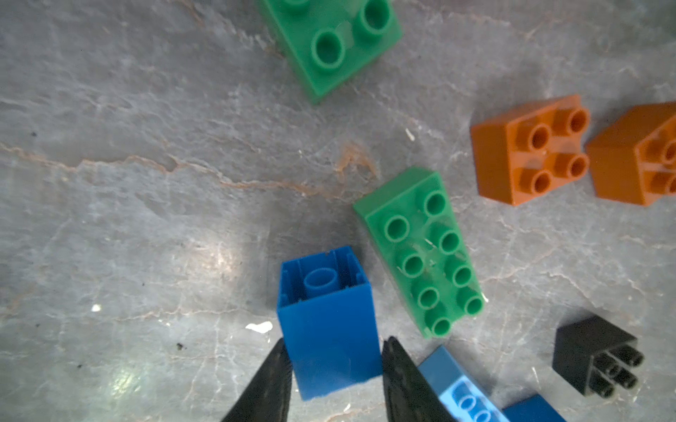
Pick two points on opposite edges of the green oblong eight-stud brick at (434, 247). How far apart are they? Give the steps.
Actual span ≈ 3.0 cm
Edges: (390, 272), (461, 233)
Apparent span = √((461 - 390)² + (272 - 233)²) = 81 px
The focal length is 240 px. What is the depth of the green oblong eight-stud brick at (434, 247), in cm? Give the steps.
Distance = focal length · actual span / apparent span = 240 · 3.0 / 81 = 8.9 cm
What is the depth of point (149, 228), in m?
0.09
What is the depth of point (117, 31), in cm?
7.4
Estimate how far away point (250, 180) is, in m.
0.09
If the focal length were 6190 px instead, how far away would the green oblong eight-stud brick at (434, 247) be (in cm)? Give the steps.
Distance = focal length · actual span / apparent span = 6190 · 3.0 / 81 = 229.3 cm
